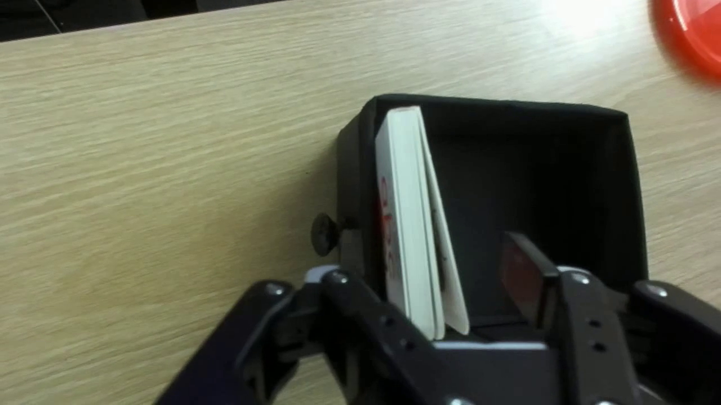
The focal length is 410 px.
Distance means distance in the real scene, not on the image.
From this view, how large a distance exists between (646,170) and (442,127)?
193 millimetres

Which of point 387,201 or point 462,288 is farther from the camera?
point 462,288

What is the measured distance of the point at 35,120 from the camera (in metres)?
0.221

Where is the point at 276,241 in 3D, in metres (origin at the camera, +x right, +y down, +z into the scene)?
(-0.051, 0.023, 0.250)

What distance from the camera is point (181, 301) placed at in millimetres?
233

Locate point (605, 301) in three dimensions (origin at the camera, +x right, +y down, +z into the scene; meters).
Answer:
(0.065, 0.026, 0.109)

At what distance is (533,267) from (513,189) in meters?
0.162

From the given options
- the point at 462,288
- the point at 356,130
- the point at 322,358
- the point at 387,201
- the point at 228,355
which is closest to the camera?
the point at 228,355

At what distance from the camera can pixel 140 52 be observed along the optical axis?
9.40 inches

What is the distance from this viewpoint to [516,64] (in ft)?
1.009

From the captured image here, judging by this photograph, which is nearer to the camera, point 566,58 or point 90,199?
point 90,199

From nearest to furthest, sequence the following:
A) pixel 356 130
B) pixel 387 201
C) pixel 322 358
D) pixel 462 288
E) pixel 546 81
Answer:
pixel 387 201, pixel 356 130, pixel 322 358, pixel 462 288, pixel 546 81

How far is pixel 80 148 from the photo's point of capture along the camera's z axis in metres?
0.226

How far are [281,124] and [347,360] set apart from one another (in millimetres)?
180

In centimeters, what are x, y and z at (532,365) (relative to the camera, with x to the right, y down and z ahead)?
(3.7, 3.5, 9.0)

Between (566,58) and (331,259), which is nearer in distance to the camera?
(331,259)

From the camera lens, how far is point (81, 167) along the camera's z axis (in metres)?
0.225

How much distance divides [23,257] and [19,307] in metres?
0.025

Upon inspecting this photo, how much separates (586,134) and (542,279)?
0.175 m

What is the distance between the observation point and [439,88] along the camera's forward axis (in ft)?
0.946

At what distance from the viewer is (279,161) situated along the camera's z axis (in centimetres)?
25.5

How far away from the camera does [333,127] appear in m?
0.267
